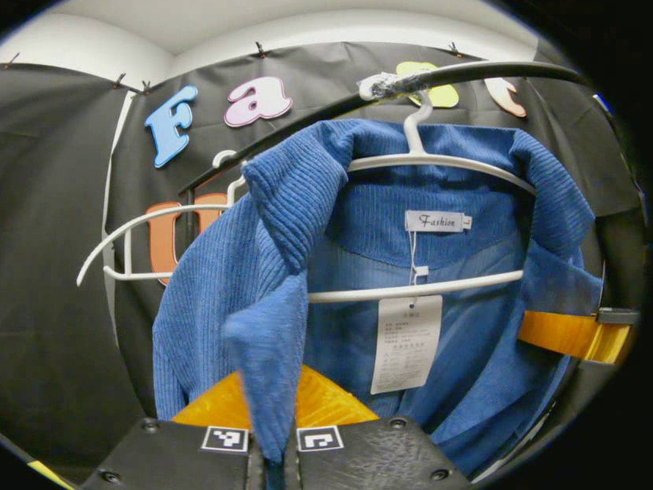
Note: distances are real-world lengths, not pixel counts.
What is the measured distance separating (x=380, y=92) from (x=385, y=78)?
0.057 ft

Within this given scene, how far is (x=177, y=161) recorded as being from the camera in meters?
0.611

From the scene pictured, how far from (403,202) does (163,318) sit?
18.4cm

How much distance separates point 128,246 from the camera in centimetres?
19.4

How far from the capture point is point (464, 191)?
16.0 centimetres

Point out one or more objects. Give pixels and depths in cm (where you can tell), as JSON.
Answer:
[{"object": "blue ribbed corduroy jacket", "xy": [246, 279], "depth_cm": 13.2}, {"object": "black rail", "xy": [480, 74]}, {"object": "white plastic hanger", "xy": [434, 160]}]

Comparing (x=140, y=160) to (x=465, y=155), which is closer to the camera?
(x=465, y=155)

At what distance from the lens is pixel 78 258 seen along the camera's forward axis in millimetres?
462

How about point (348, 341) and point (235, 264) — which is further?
point (348, 341)

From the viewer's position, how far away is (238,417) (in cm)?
6.8

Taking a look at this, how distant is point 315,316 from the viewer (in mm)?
158

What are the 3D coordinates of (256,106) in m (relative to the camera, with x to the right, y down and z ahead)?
(-0.179, -0.458, 0.601)

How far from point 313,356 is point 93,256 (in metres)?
0.221

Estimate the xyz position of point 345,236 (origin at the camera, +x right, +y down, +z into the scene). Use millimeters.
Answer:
(12, -6, 158)

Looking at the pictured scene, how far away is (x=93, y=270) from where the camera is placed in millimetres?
508

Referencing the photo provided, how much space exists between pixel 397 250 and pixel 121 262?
2.691 ft

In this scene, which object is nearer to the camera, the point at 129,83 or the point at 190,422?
the point at 190,422

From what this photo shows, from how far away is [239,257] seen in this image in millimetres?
134
